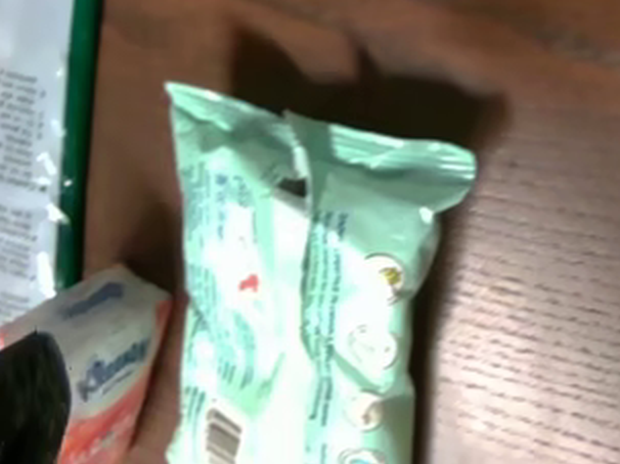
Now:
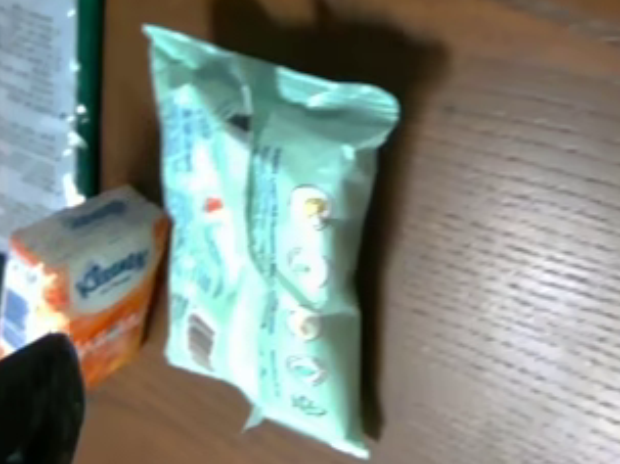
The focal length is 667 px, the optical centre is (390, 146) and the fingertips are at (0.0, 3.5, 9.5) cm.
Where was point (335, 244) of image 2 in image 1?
[405, 318]
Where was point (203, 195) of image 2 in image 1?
[237, 271]
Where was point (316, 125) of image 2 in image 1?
[383, 187]
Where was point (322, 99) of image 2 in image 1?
[386, 158]
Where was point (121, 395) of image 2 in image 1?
out of view
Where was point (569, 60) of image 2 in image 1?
out of view
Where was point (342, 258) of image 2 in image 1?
[408, 333]
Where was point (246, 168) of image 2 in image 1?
[304, 238]
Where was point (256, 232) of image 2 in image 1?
[312, 309]
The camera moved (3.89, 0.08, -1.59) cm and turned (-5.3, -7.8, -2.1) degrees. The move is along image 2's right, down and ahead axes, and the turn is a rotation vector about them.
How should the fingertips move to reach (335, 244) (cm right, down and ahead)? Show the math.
Same point in image 1: (405, 318)
Lens distortion: small
With the camera's turn undone = (405, 318) rotated by (5.3, 7.8, 2.1) degrees = (490, 257)
Shift in x = 490 − 335 = 155 px
Pixels from centre = 490 − 390 = 100 px
Depth = (focal length × move right − pixels from centre × move ahead) / shift = (667 × 3.89 − 100 × (-1.59)) / 155 = (2594.63 − (-159)) / 155 = 2753.63 / 155 = 17.8 cm
Right of the camera = (x − centre x) × depth / focal length = (335 − 390) × 17.8 / 667 = -1.5 cm
Down from the camera = (y − centre y) × depth / focal length = (244 − 146) × 17.8 / 667 = 2.6 cm
From the fingertips = (right, down, depth) − fingertips = (-1.5, 2.6, 17.8) − (0.0, 3.5, 9.5) = (-1.5, -0.9, 8.3) cm
Would the fingertips close on that exact spot? no
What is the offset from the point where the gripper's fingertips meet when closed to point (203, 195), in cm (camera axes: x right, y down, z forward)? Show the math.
Same point in image 1: (237, 271)
Lens distortion: small
With the camera's turn undone = (237, 271) rotated by (5.3, 7.8, 2.1) degrees = (328, 202)
Shift in x = 328 − 203 = 125 px
Pixels from centre = 328 − 390 = -62 px
Depth = (focal length × move right − pixels from centre × move ahead) / shift = (667 × 3.89 − (-62) × (-1.59)) / 125 = (2594.63 − 98.58) / 125 = 2496.05 / 125 = 20.0 cm
Right of the camera = (x − centre x) × depth / focal length = (203 − 390) × 20.0 / 667 = -5.6 cm
Down from the camera = (y − centre y) × depth / focal length = (195 − 146) × 20.0 / 667 = 1.5 cm
From the fingertips = (right, down, depth) − fingertips = (-5.6, 1.5, 20.0) − (0.0, 3.5, 9.5) = (-5.6, -2.0, 10.5) cm
Would the fingertips close on that exact spot? no
